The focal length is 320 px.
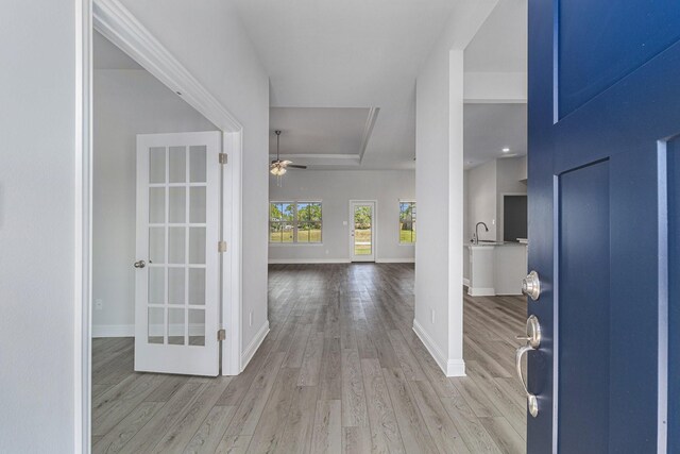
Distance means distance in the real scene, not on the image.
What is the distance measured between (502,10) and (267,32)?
6.38ft

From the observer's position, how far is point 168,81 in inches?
68.5

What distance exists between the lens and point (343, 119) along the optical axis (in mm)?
5586

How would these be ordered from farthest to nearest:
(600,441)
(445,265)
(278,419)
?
(445,265), (278,419), (600,441)

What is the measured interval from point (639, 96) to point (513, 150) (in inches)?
303

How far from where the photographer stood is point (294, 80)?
369 cm

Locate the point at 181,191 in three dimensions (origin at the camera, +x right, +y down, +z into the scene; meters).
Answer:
(-1.29, -0.28, 2.62)

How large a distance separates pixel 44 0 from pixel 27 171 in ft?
1.65

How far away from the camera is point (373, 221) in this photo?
1045 centimetres

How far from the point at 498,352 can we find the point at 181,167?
3301 millimetres

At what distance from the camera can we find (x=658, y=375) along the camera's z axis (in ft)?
1.47

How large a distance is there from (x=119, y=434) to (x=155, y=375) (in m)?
0.74

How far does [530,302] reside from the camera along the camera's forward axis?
85 cm

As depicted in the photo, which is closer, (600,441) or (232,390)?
(600,441)

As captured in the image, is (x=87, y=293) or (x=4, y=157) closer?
(x=4, y=157)

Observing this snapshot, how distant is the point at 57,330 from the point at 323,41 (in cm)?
289

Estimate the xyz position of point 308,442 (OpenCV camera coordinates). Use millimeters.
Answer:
(-175, 1201, 1796)

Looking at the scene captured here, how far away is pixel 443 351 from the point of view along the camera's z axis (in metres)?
2.71

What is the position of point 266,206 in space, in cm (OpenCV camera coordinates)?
(-82, -22, 358)

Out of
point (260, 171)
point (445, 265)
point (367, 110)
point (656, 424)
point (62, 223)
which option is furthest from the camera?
point (367, 110)

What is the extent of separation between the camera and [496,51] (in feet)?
10.5

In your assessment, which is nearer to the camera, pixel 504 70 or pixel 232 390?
pixel 232 390

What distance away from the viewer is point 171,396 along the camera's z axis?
2.29 m
